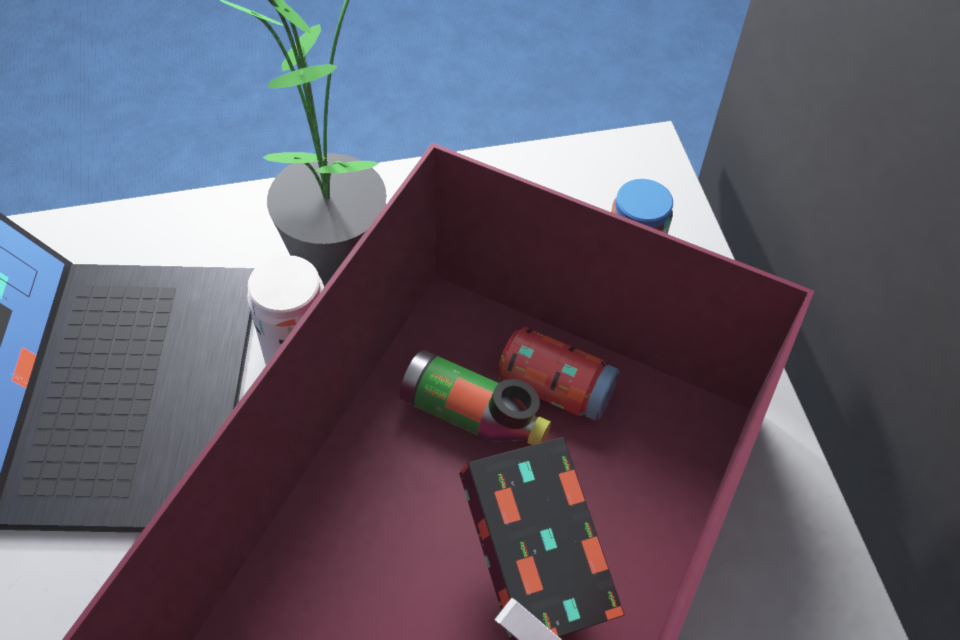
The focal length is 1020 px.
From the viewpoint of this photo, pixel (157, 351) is 1.13 m away.
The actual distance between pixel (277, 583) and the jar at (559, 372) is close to 0.35 m.
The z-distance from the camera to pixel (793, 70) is 1.16 m.
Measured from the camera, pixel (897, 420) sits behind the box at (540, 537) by 0.16 m.
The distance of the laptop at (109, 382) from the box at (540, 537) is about 0.51 m.
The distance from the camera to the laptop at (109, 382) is 1.10 m.
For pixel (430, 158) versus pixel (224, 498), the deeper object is pixel (430, 158).
